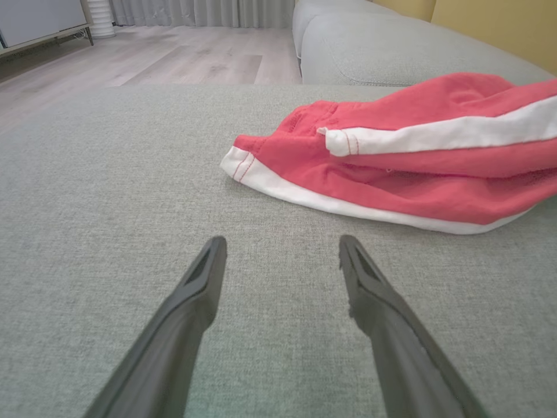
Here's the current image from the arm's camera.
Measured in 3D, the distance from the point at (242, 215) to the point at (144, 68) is 2.065 m.
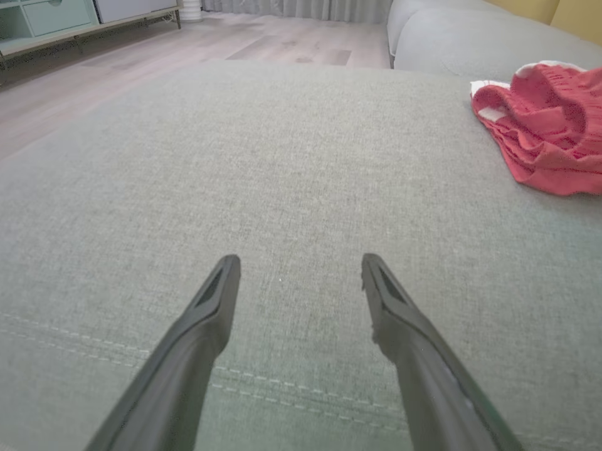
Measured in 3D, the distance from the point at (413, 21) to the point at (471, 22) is 0.408 m.
